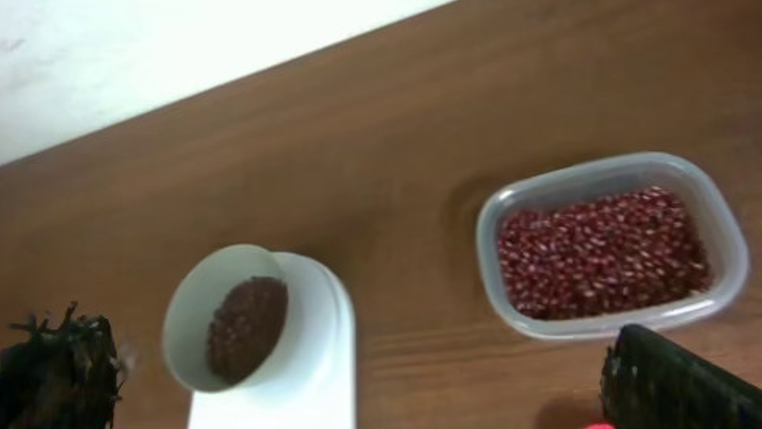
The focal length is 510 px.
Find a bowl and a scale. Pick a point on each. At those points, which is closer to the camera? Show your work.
Bowl: pixel (621, 174), depth ~ 37.1 cm
Scale: pixel (293, 404), depth ~ 41.3 cm
Comparison: 37.1 < 41.3
Closer: bowl
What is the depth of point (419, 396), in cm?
40.6
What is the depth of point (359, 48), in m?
0.66
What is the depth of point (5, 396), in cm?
6.7
